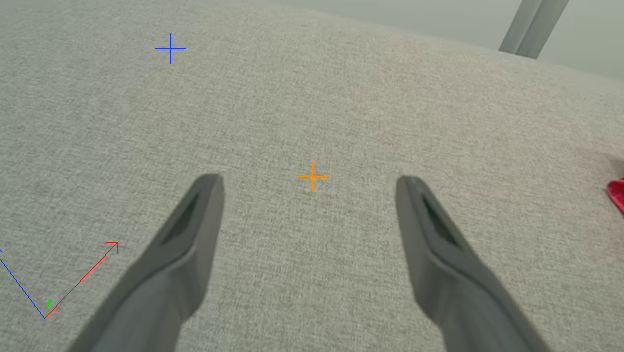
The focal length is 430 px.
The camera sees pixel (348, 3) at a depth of 740 millimetres.
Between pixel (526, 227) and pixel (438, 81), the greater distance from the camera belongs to pixel (438, 81).
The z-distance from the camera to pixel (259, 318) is 183 millimetres.
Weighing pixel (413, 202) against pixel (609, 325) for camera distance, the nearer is pixel (413, 202).
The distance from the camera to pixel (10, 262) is 180 millimetres.
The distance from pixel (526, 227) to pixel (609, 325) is 59 millimetres.
